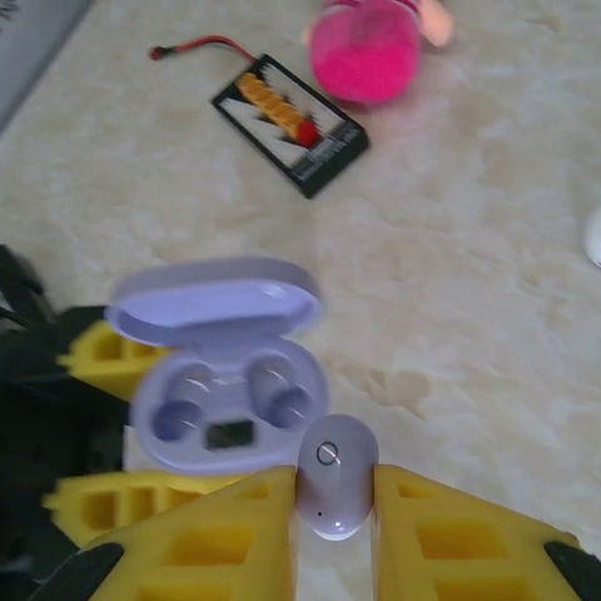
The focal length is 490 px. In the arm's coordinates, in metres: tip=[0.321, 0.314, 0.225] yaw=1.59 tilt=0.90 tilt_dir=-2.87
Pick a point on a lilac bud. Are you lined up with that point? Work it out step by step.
Lilac bud: at (333, 482)
Spot straight below the gripper: (334, 491)
Offset right in the image ~ 0.001 m
Offset up in the image ~ 0.002 m
Image right, in the arm's axes = (cos(yaw), sin(yaw)) = (cos(1.59), sin(1.59)) = (-0.019, 1.000)
Image up, in the arm's axes = (-sin(yaw), cos(yaw)) = (-1.000, -0.019)
Move = offset right * image right + offset up * image up = 0.001 * (-0.019, 1.000) + 0.002 * (-1.000, -0.019) = (-0.002, 0.001) m
Goal = tip + move = (0.321, 0.314) + (-0.002, 0.001) = (0.319, 0.315) m
Distance to move = sqrt((-0.002)**2 + 0.001**2) = 0.002 m
Lined up (within 0.02 m)? 0.002 < 0.02, so yes
